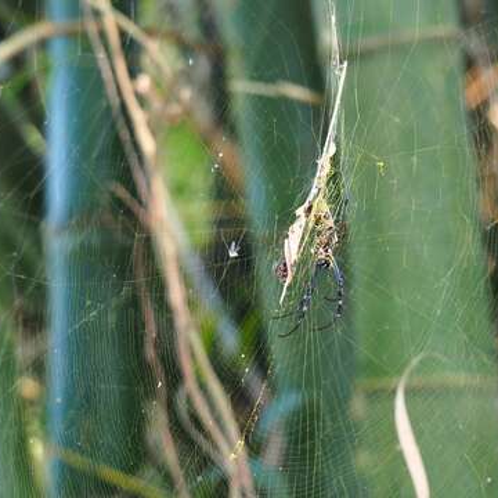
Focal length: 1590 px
The width across the large spider at (x=320, y=266) works out to 39 mm.
Tip to tip, the large spider at (x=320, y=266) measures about 78 mm.
From the lens, the large spider at (x=320, y=266) is about 982 mm away.
